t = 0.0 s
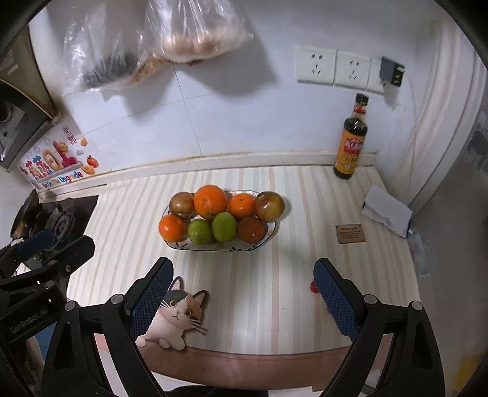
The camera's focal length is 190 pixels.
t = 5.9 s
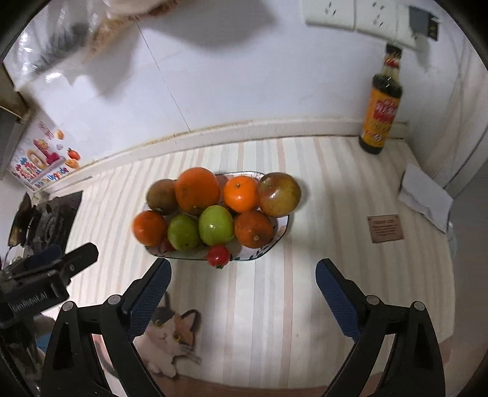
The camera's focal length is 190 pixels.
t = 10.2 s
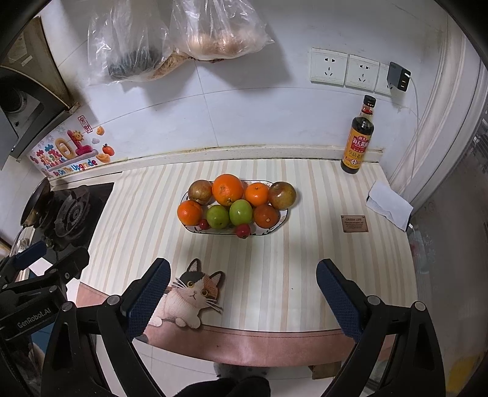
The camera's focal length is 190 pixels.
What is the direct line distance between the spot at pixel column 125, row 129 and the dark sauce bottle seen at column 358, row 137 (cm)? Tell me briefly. Close to 67.6cm.
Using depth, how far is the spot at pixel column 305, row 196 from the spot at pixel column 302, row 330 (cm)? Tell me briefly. Roughly 32.1cm in a straight line.
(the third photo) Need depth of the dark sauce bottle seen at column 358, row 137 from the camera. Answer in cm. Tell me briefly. Approximately 38.9cm.
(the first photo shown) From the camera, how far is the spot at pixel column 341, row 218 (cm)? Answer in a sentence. Its depth is about 40.4cm.
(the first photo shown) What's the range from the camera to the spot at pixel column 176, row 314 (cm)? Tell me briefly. Looks like 32.0cm.
